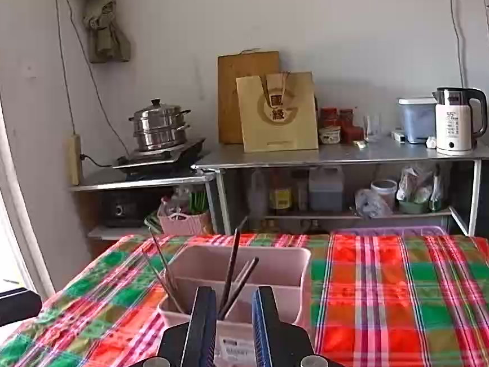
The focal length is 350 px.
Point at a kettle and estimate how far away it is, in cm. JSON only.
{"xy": [457, 136], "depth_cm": 100.5}
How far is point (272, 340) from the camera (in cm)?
9.0
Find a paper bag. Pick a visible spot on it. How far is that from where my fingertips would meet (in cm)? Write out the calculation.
Where the fingertips would meet: pixel (233, 306), depth ≈ 12.9 cm
Paper bag: pixel (276, 103), depth ≈ 134.0 cm
Forward = object depth − fingertip depth = 134.0 − 12.9 = 121.1 cm
Right of the fingertips ≈ 18.1 cm
Down from the fingertips ≈ -46.8 cm
Straight-line distance = √(forward² + right² + down²) = √(121.1² + 18.1² + (-46.8)²) = 131.1 cm
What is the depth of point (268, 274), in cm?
37.9
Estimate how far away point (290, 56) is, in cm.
150.7
